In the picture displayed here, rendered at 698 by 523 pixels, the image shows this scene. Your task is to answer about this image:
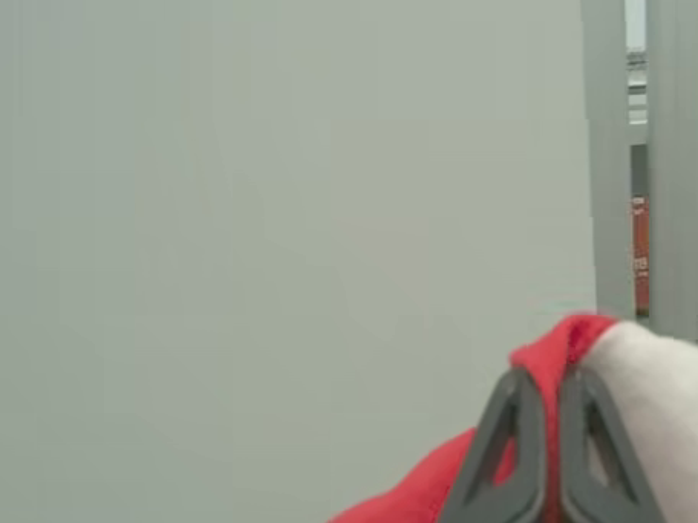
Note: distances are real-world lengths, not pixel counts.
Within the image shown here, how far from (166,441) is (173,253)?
13.3 cm

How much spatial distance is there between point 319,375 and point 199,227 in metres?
0.126

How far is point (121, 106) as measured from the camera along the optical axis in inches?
20.30

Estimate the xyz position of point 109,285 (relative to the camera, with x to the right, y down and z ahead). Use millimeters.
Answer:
(-151, 17, 533)

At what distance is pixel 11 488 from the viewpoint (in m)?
0.557

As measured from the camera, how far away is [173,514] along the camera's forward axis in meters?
0.559

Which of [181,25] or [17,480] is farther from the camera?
[17,480]

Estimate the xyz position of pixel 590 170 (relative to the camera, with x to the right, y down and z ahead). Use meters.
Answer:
(0.168, -0.066, 0.511)

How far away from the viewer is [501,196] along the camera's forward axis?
0.517 m

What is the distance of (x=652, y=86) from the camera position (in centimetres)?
49.9

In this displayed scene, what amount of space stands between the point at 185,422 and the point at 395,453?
14.7 centimetres

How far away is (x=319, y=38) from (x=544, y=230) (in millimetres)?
191

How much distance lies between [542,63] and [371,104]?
117 millimetres

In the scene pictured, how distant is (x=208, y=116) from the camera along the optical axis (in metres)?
0.515

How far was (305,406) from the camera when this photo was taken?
1.783ft

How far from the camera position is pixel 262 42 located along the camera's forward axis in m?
0.507

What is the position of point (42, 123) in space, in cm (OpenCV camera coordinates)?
(-18.1, -8.2, 51.9)

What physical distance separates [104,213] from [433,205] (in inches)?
8.22

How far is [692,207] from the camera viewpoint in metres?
0.513
